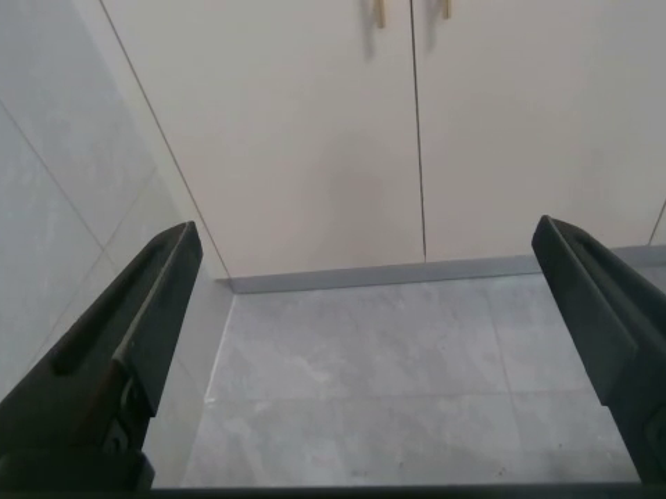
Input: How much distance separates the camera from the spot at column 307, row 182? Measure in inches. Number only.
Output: 31
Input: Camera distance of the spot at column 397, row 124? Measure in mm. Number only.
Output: 709
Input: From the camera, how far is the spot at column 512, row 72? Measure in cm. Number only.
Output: 64
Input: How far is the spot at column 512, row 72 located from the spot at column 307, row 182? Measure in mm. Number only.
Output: 362
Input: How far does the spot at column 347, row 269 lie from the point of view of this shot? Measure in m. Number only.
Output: 0.95
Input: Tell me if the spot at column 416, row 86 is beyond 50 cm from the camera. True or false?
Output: true
